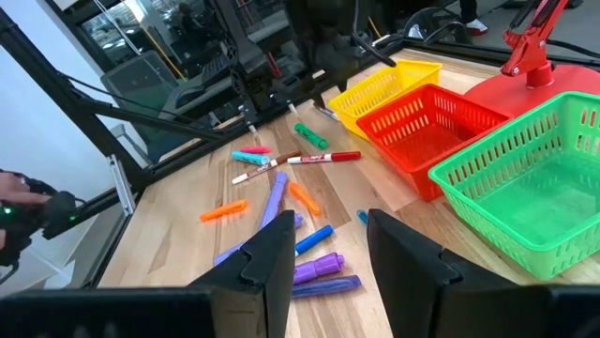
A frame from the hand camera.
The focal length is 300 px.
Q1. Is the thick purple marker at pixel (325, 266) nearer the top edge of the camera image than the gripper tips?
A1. no

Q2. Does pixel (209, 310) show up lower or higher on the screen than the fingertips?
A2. lower

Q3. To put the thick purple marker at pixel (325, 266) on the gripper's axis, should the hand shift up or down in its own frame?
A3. down

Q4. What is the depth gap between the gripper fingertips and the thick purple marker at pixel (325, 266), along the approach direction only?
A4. 14.6 centimetres

